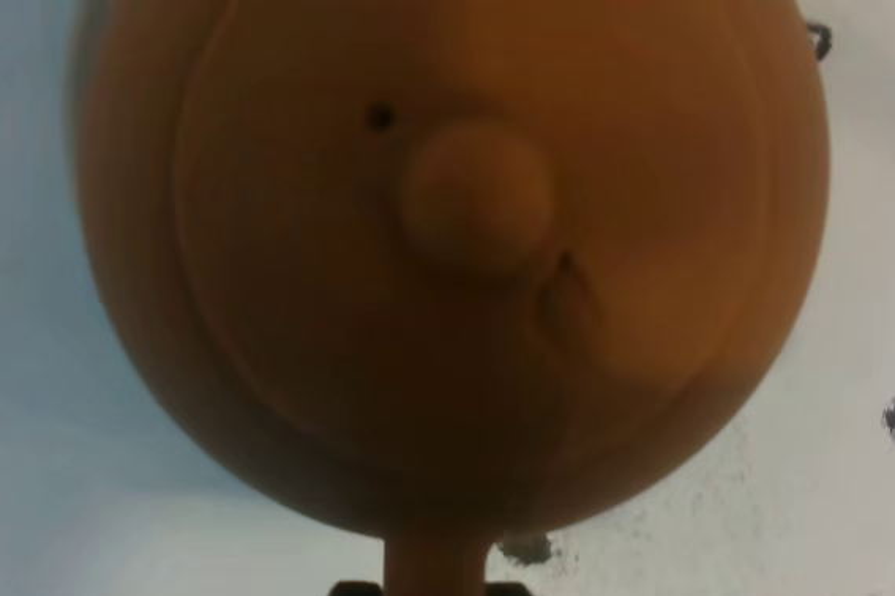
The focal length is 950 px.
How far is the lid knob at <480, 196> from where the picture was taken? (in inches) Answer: Estimated at 3.7 inches.
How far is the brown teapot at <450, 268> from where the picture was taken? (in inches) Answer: Estimated at 3.8 inches.
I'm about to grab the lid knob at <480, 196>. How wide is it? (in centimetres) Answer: My estimate is 1.5 centimetres.
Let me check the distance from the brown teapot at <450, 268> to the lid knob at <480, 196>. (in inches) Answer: 0.3 inches
